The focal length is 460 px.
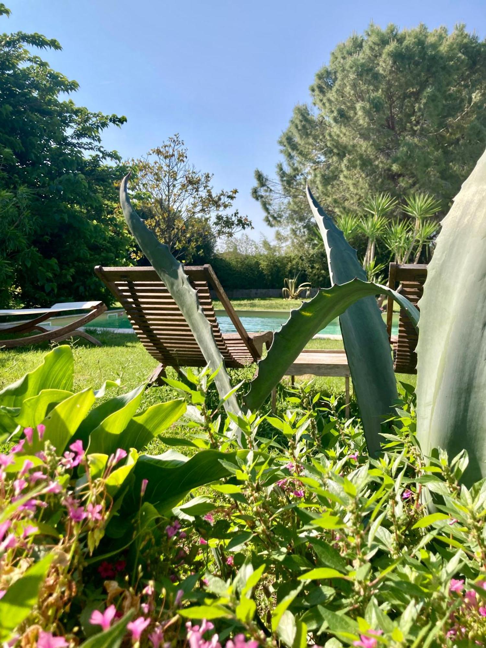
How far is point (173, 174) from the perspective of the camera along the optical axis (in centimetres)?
1948

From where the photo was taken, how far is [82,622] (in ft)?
1.40

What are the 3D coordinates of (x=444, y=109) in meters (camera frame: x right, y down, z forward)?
(10.36, -10.99, 23.78)

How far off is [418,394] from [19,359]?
18.3ft

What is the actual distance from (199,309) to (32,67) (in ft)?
48.9

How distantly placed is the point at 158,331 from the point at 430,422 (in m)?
3.47

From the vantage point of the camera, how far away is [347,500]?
518 millimetres

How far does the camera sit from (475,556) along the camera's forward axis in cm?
49

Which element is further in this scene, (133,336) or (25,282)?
(25,282)

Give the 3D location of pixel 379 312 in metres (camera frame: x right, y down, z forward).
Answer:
(0.37, -0.03, 1.25)

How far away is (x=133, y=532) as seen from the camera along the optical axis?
57 cm

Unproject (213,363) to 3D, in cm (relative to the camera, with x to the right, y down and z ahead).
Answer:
(-7, 9, 102)

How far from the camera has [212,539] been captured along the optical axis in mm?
690

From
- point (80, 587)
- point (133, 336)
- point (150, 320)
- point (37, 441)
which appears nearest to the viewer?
point (80, 587)

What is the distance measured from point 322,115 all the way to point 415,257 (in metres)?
19.3

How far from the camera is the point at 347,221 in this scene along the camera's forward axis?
12.7 meters

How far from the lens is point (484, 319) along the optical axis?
748mm

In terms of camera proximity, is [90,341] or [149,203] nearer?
[90,341]

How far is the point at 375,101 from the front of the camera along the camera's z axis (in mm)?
24250

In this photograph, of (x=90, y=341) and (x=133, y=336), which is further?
(x=133, y=336)

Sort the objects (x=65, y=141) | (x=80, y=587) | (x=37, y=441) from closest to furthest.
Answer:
(x=80, y=587) → (x=37, y=441) → (x=65, y=141)

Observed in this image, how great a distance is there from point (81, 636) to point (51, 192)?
12761 millimetres

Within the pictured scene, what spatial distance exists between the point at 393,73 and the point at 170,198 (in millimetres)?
14709
